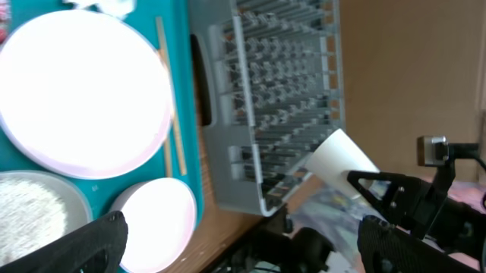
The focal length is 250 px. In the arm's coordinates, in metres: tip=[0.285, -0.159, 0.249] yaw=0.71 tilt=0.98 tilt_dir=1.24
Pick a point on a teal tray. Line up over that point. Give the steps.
Teal tray: pixel (102, 190)
Going straight down, the gripper lands at: (52, 166)
Offset right in the image ≈ 0.054 m
Offset up in the image ≈ -0.037 m
Image right, in the arm's axes = (cos(yaw), sin(yaw)) = (cos(0.71), sin(0.71)) = (0.758, 0.652)
Image up, in the arm's axes = (-sin(yaw), cos(yaw)) = (-0.652, 0.758)
Move = offset right × image right + offset up × image up = 0.054 × (0.758, 0.652) + (-0.037) × (-0.652, 0.758) = (0.065, 0.007) m
Goal = tip + move = (0.285, -0.159) + (0.065, 0.007) = (0.350, -0.152) m
Length of the move = √(0.065² + 0.007²) = 0.065 m
Lined up before moving (within 0.02 m)? 0.065 ≥ 0.02, so no
